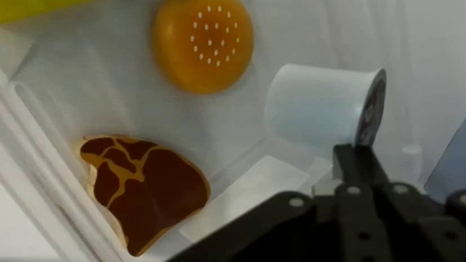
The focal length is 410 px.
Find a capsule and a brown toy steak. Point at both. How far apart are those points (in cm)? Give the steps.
Capsule: at (313, 105), depth ~ 17.9 cm
Brown toy steak: at (144, 187), depth ~ 24.7 cm
Offset in the image plane ~ 10.6 cm
Depth offset = 24.7 - 17.9 = 6.8 cm
Straight-line distance = sqrt(offset in the image plane**2 + depth offset**2) = sqrt(10.6**2 + 6.8**2) = 12.6 cm
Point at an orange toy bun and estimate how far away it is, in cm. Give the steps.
Position in the image: (203, 37)
Edge pixels: (150, 38), (253, 38)
Apparent span = 253 - 150 = 103 px
Physical span ~ 6.9 cm
Depth = focal length * physical span / apparent span = 410 * 6.9 / 103 = 27.5 cm
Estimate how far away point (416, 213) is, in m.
0.113
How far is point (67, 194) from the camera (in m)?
0.234
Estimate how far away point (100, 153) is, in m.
0.227
